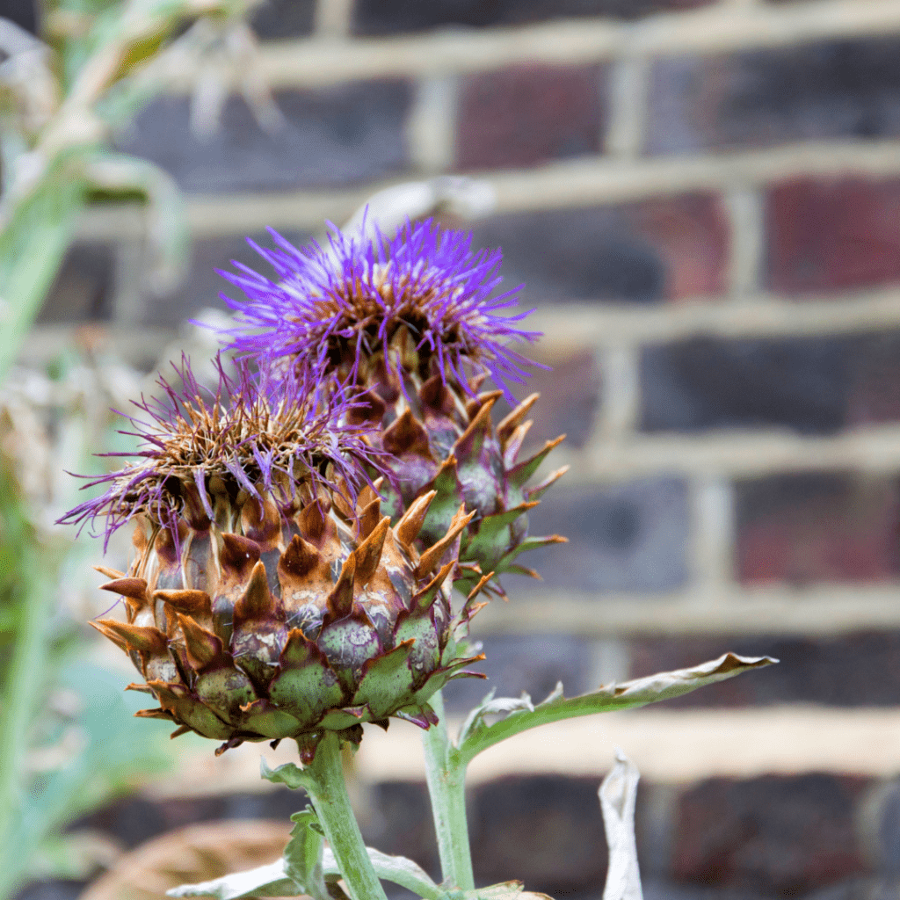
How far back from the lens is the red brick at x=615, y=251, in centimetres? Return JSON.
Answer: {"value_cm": 106.6}
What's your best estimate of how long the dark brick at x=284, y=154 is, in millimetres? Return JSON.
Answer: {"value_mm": 204}
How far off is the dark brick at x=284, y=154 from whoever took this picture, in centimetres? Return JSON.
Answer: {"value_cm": 114.2}
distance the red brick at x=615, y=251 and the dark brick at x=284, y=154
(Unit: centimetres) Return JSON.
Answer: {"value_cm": 26.0}
